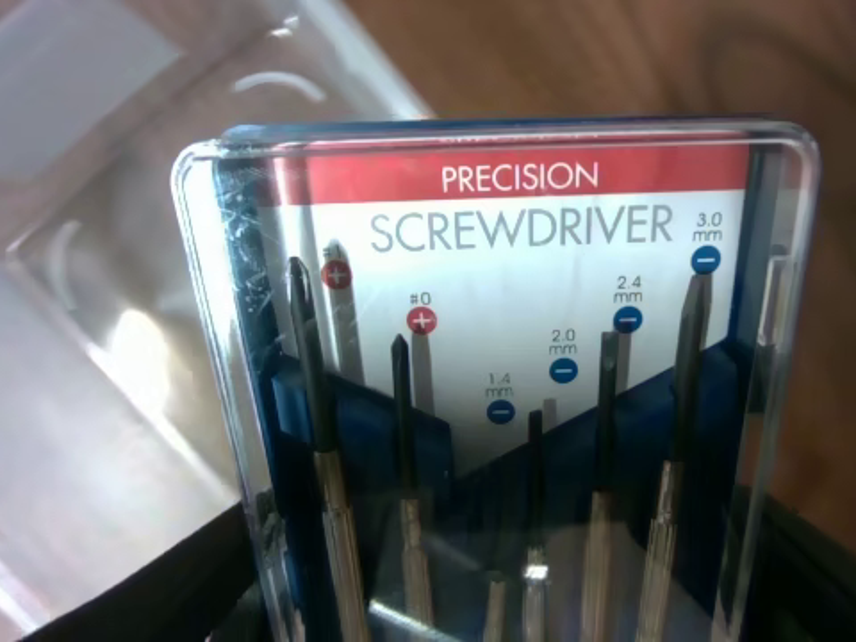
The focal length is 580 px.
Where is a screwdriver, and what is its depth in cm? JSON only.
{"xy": [318, 391], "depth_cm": 7.2}
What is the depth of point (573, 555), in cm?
7.5
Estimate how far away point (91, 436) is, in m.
0.262
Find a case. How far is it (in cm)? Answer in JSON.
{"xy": [496, 291], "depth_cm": 7.0}
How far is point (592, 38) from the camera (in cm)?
26.4
